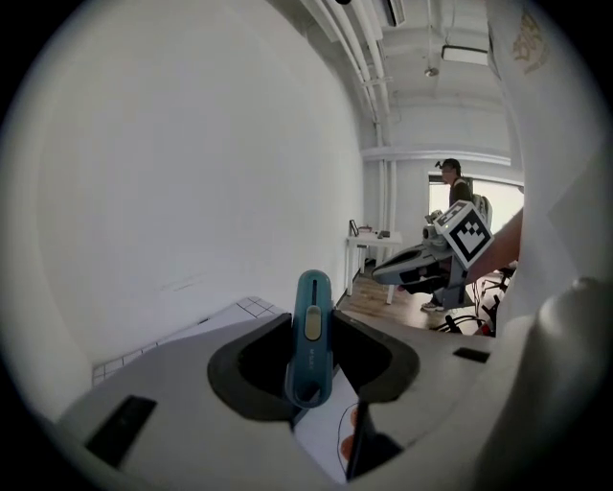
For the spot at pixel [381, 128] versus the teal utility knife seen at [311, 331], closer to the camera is the teal utility knife seen at [311, 331].
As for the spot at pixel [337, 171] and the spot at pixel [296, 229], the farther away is the spot at pixel [337, 171].
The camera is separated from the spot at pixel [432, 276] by 180 mm.
